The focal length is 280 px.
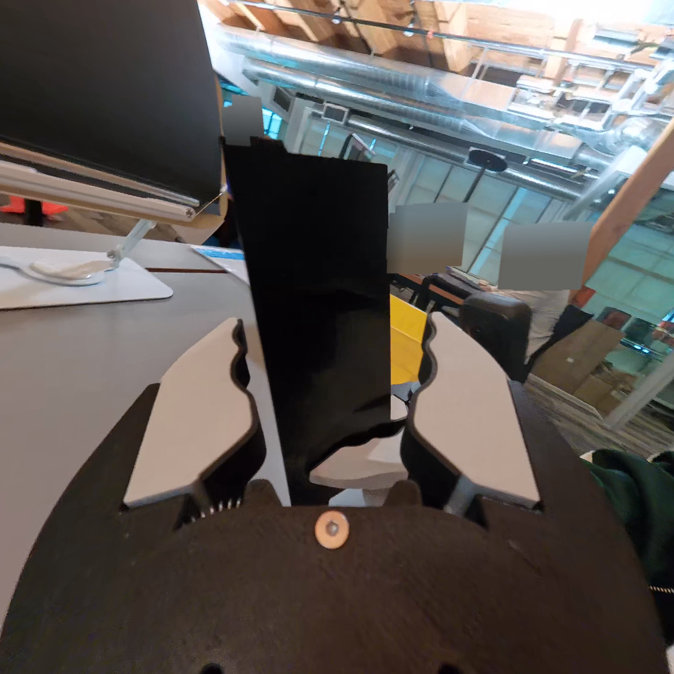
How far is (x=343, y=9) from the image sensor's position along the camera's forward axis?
398.9 cm

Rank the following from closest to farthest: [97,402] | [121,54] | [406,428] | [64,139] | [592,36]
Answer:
[406,428] < [97,402] < [64,139] < [121,54] < [592,36]

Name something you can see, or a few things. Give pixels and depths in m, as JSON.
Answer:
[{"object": "tilted dark board", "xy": [101, 91], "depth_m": 0.295}, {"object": "sheet", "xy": [317, 291], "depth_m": 0.132}]

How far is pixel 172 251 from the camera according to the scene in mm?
633

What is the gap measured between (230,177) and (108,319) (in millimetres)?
347

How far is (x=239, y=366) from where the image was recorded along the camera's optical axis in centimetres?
9.9

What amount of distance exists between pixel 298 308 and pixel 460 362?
0.235ft

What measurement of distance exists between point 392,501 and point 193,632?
0.037 m

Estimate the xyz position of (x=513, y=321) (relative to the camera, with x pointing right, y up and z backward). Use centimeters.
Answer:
(11.1, 1.0, -17.9)

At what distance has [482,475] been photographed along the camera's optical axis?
2.45 inches

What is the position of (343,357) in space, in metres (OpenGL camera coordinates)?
(0.003, -0.011, -0.150)

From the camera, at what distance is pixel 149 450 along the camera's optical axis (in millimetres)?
68

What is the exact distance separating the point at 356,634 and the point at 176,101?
0.508 meters

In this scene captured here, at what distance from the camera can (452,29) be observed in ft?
10.954

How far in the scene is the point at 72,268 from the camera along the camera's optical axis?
39.5 cm

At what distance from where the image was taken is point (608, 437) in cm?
287.2

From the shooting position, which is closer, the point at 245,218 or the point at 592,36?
the point at 245,218

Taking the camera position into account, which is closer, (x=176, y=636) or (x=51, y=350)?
(x=176, y=636)
